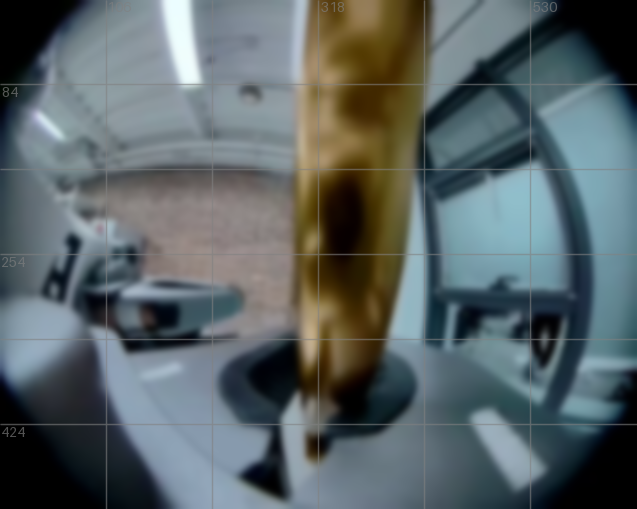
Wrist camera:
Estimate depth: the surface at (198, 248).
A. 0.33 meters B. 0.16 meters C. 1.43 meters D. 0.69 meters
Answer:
C.
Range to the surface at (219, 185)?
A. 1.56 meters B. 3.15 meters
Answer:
A.
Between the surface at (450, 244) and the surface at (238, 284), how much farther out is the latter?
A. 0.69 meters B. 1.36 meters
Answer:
A.
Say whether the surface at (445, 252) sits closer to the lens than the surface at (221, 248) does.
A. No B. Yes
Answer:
B.
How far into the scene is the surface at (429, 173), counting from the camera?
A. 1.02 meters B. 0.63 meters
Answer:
A.
